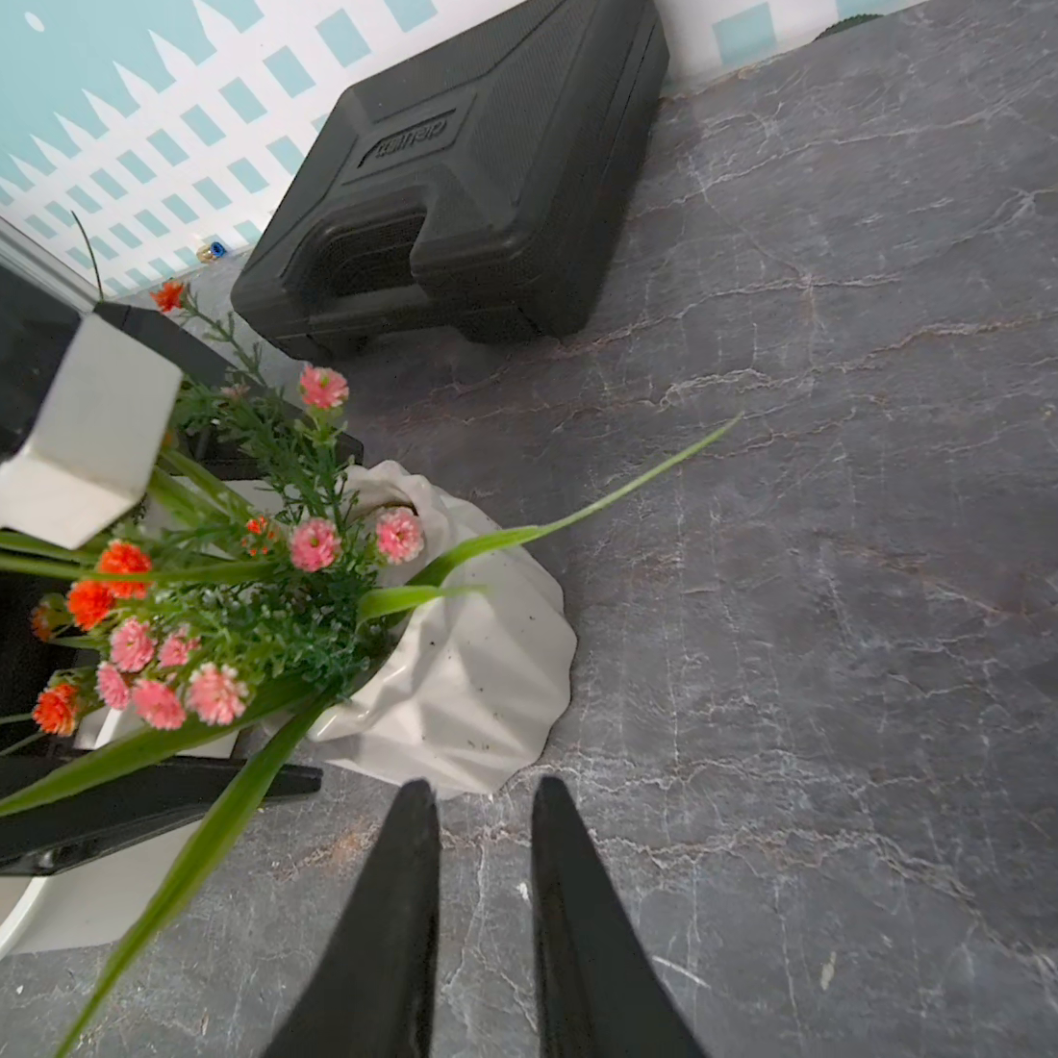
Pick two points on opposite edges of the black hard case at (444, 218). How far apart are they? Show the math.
Real size ≈ 26.0 cm
Edge pixels: (243, 318), (658, 113)
Size in pixels = √((658 - 243)² + (318 - 113)²) = 463 px
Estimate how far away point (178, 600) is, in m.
0.126
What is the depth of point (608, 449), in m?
0.268
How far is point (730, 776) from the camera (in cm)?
18.7
